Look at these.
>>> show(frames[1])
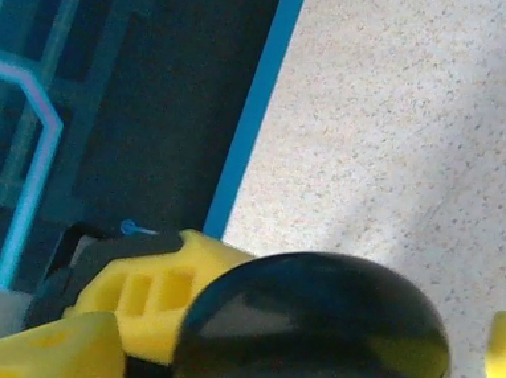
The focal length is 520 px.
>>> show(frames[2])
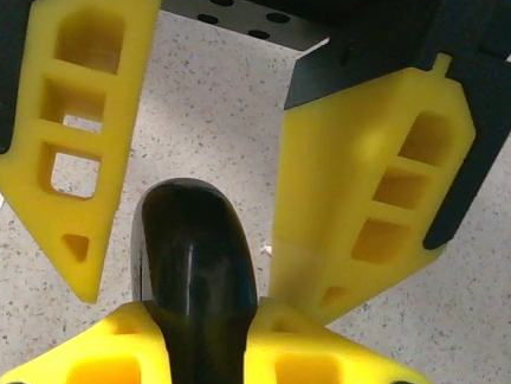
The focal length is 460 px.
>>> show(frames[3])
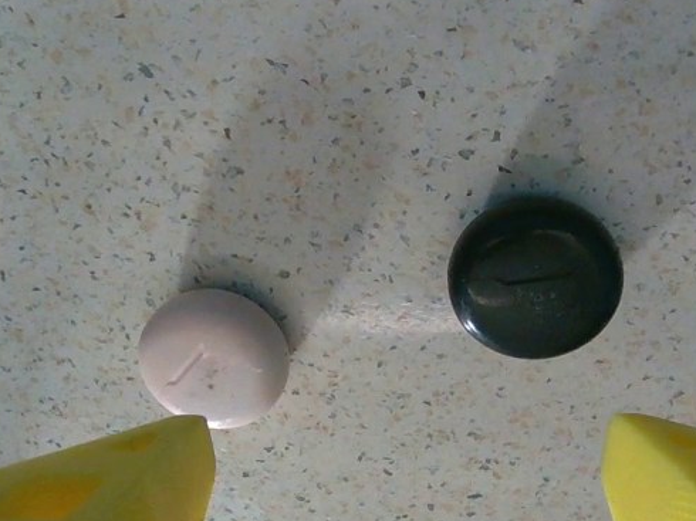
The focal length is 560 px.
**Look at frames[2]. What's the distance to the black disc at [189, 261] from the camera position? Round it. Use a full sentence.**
The estimated depth of the black disc at [189, 261] from the camera is 3 inches.

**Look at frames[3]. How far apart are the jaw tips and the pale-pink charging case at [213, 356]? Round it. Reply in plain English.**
Distance from the fingertips to the pale-pink charging case at [213, 356]: 4 inches.

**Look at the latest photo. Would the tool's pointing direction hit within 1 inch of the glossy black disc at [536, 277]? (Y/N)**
N

